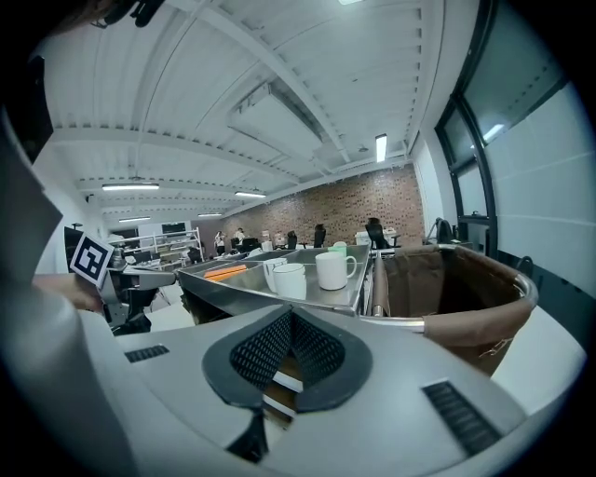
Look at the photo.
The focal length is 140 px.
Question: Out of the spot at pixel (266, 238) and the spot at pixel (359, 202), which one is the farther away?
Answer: spot at pixel (266, 238)

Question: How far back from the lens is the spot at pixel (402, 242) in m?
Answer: 3.14

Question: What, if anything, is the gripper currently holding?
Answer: It is holding nothing.

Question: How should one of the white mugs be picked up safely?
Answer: Grasp the mug gently by its handle or rim and keep it upright while lifting.

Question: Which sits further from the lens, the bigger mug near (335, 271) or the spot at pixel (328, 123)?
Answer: spot at pixel (328, 123)

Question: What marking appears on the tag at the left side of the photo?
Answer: A black and white square fiducial pattern.

